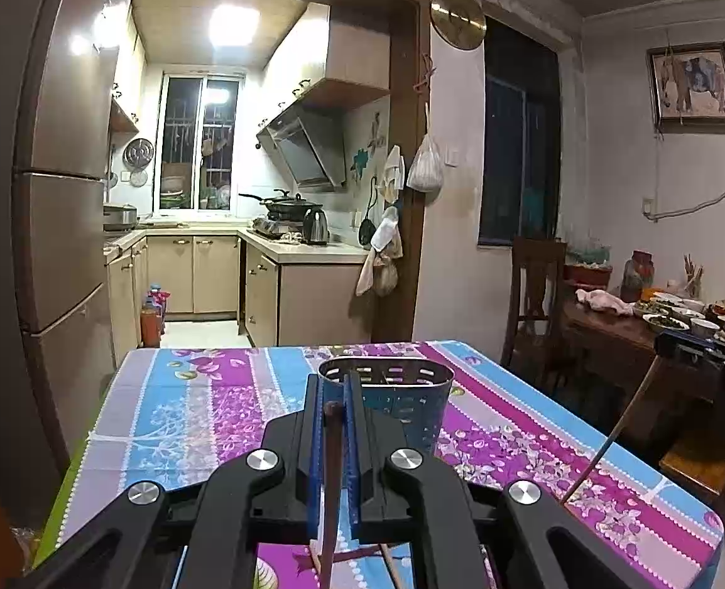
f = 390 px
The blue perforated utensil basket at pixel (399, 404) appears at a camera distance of 0.402 meters.
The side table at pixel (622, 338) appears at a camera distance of 1.024 meters.
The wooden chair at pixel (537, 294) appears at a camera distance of 2.124 meters.
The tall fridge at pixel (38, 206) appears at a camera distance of 0.595 meters.
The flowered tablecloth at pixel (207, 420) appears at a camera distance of 0.517 meters.
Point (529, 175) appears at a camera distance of 2.141 meters.
